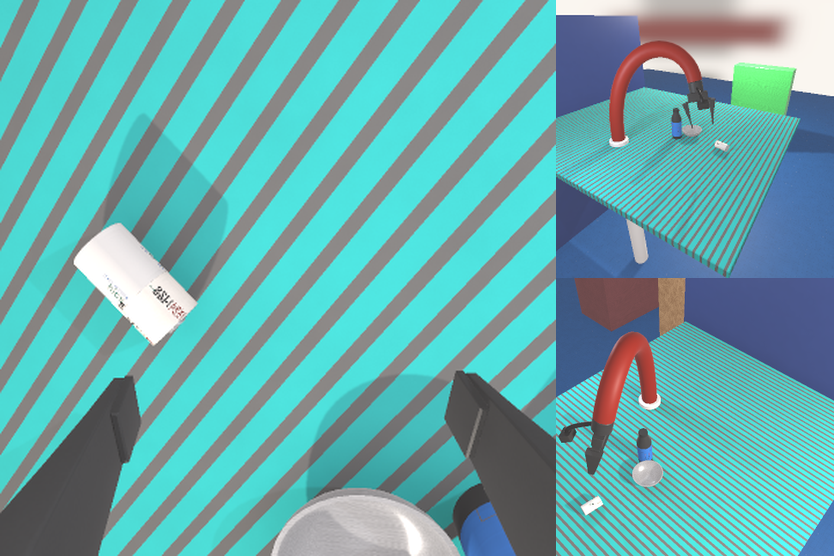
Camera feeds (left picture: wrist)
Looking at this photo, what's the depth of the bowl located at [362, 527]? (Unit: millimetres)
261 millimetres

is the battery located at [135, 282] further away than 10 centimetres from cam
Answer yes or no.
yes

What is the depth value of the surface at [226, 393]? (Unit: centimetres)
25.5 centimetres

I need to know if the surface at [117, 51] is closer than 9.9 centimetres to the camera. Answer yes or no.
no

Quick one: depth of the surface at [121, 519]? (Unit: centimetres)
28.4 centimetres

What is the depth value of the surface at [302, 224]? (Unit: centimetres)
22.9 centimetres

